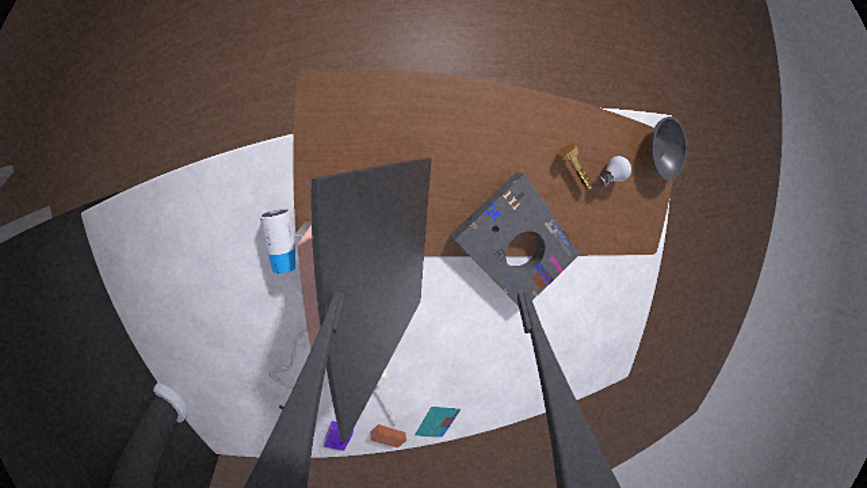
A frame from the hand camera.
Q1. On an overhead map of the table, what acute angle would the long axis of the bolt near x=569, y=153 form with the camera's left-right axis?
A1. 50°

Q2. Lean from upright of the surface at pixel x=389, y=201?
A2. 22°

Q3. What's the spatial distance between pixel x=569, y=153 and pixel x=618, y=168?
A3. 8cm

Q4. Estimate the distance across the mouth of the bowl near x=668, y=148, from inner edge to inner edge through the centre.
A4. 9cm

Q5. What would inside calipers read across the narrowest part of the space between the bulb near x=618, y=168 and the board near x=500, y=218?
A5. 8cm

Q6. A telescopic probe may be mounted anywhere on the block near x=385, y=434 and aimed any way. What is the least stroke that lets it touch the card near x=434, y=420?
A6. 2cm

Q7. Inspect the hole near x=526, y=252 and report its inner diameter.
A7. 5cm

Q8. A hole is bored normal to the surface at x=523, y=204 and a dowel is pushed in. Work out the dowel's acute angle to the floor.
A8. 90°

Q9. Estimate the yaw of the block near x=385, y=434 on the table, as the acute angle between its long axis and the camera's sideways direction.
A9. 37°

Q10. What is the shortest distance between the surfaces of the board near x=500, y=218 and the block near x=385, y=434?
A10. 30cm

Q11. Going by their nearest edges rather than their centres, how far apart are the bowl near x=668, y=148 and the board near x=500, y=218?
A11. 17cm

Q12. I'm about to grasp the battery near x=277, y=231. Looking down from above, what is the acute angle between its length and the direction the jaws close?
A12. 87°

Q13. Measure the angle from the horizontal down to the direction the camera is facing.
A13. 68°

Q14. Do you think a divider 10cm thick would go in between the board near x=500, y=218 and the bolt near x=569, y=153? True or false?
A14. false

